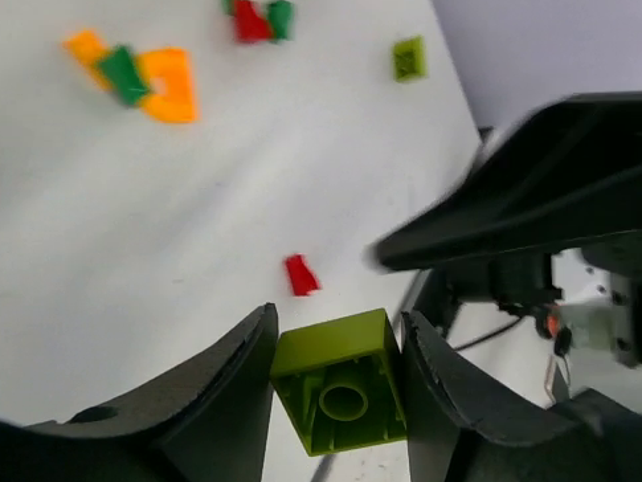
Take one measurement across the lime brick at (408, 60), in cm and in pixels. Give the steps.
Physical size: about 4.4 cm
Edge pixels: (406, 39), (411, 79)
Size in pixels = sqrt((411 - 406)^2 + (79 - 39)^2) = 40 px
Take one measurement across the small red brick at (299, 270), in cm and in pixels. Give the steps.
Physical size: about 3.5 cm
Edge pixels: (294, 255), (308, 295)
Size in pixels = sqrt((308 - 294)^2 + (295 - 255)^2) = 42 px
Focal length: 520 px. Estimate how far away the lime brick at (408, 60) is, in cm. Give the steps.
Depth = focal length * physical size / size in pixels = 520 * 4.4 / 40 = 57.2 cm
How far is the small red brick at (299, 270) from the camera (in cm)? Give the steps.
Depth = focal length * physical size / size in pixels = 520 * 3.5 / 42 = 43.3 cm
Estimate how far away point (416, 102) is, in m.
0.62
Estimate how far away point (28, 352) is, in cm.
26.8
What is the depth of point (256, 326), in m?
0.12
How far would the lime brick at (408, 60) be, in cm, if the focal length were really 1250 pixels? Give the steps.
Depth = focal length * physical size / size in pixels = 1250 * 4.4 / 40 = 137.5 cm
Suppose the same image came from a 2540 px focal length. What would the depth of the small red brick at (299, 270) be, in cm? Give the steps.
Depth = focal length * physical size / size in pixels = 2540 * 3.5 / 42 = 211.7 cm
